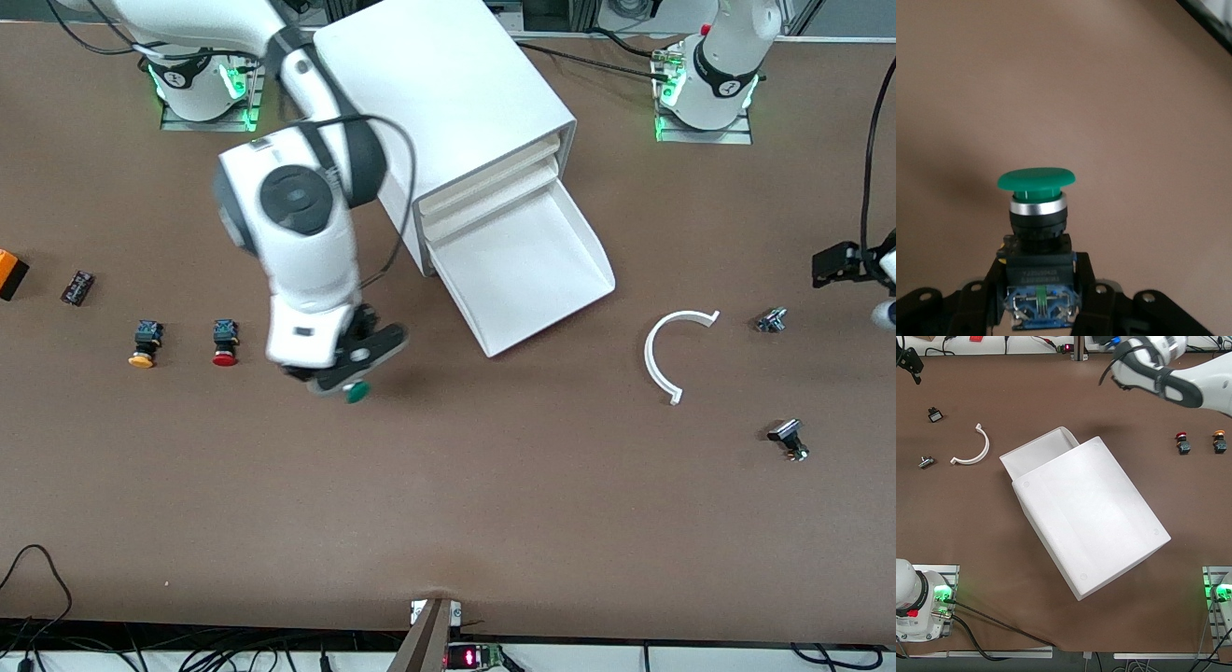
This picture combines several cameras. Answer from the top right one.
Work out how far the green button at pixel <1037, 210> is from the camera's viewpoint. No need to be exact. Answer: 13 centimeters
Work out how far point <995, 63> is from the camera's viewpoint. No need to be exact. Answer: 35 centimeters
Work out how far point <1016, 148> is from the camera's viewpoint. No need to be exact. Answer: 36 centimeters
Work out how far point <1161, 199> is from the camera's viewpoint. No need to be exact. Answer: 40 centimeters
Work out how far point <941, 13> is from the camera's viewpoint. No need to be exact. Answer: 34 centimeters
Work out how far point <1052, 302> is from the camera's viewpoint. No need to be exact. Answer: 13 centimeters
